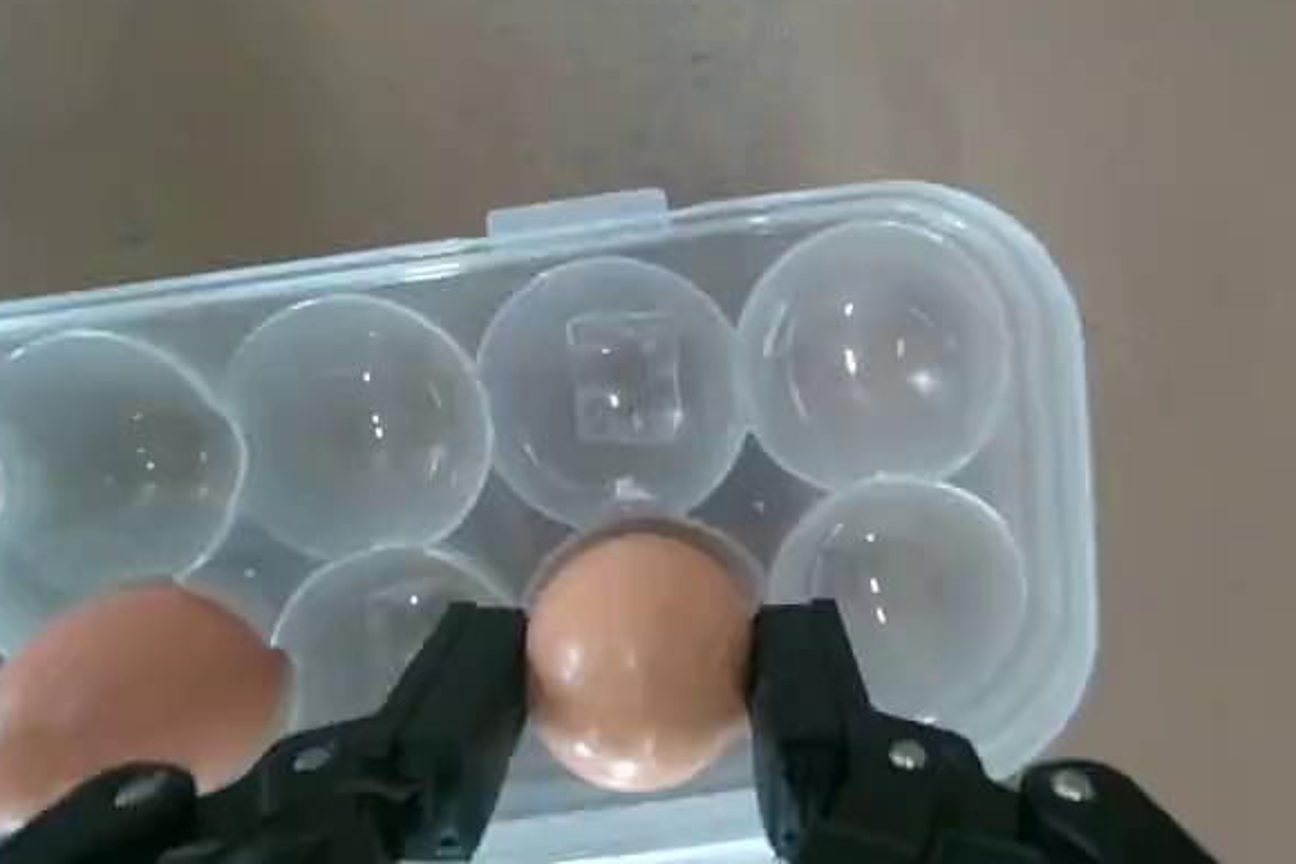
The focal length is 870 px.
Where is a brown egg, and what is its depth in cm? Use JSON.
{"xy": [639, 650], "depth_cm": 12.2}
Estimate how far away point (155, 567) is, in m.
0.166
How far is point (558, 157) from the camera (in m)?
0.178
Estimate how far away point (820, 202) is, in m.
0.145
